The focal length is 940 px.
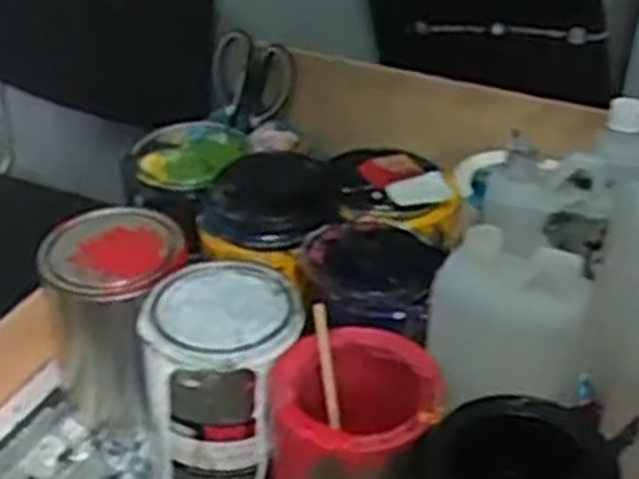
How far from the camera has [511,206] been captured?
68.5 centimetres

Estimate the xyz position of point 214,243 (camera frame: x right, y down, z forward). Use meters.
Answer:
(-0.080, 0.003, 0.718)

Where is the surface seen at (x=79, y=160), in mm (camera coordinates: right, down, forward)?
(-303, -100, 1187)

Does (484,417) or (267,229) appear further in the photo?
(267,229)

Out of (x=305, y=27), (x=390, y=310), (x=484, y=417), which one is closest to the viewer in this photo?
(x=484, y=417)

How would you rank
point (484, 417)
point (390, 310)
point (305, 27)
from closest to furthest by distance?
point (484, 417), point (390, 310), point (305, 27)

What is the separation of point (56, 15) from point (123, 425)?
0.528 m

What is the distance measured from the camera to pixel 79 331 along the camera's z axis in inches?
28.32

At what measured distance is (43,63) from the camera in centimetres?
111.6

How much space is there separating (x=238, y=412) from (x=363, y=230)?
173 millimetres

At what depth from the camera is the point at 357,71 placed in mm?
869

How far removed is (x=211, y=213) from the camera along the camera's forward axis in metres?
0.720

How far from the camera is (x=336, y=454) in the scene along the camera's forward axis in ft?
1.856

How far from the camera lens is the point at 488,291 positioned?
0.590 metres

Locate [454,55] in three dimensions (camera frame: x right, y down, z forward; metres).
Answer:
(0.139, -0.190, 0.964)

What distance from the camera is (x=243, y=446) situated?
0.654m

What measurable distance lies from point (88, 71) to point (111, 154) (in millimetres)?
109

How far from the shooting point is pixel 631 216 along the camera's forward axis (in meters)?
0.675

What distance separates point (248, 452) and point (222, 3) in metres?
0.737

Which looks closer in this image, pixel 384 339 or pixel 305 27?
pixel 384 339

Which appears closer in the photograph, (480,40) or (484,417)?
(484,417)

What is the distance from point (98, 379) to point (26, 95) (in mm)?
564

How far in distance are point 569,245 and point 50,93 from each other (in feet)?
2.330
